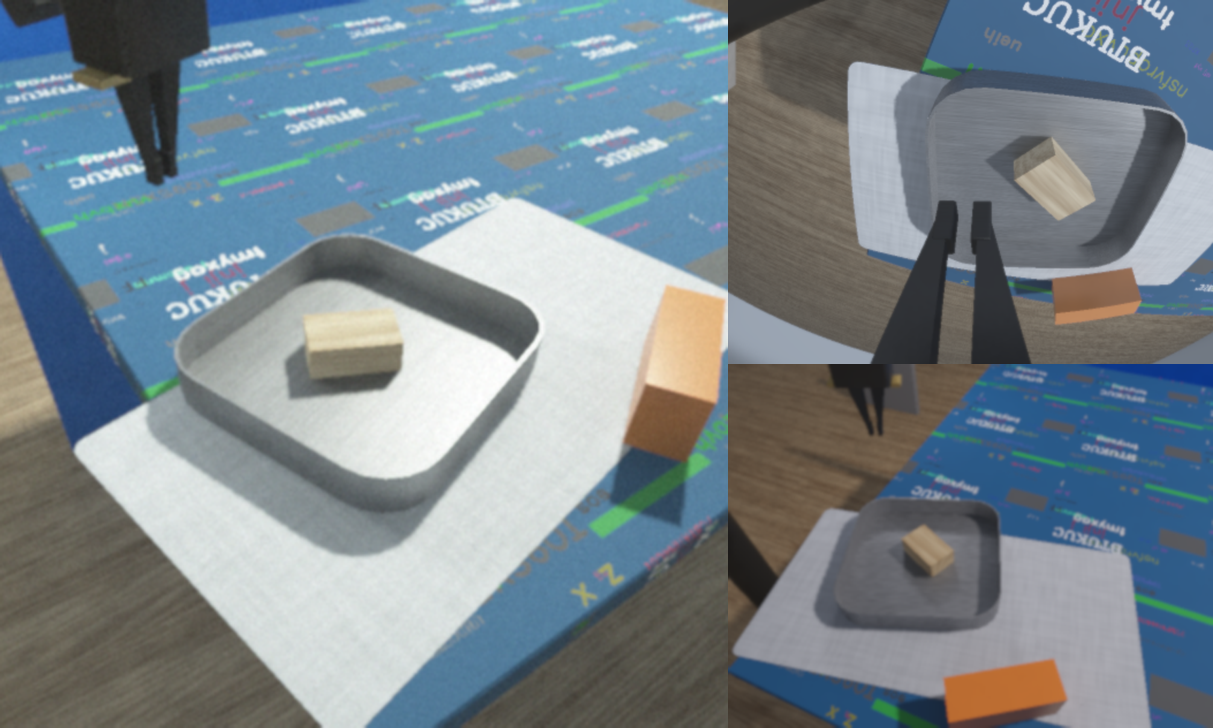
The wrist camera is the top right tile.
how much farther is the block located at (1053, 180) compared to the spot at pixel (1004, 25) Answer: Along the viewing axis, the block located at (1053, 180) lies beyond the spot at pixel (1004, 25) by 5.9 centimeters.
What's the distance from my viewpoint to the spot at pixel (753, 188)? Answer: The z-distance from the camera to the spot at pixel (753, 188) is 168.1 centimeters.
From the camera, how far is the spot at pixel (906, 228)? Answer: The camera's distance to the spot at pixel (906, 228) comes out to 39.0 centimeters.
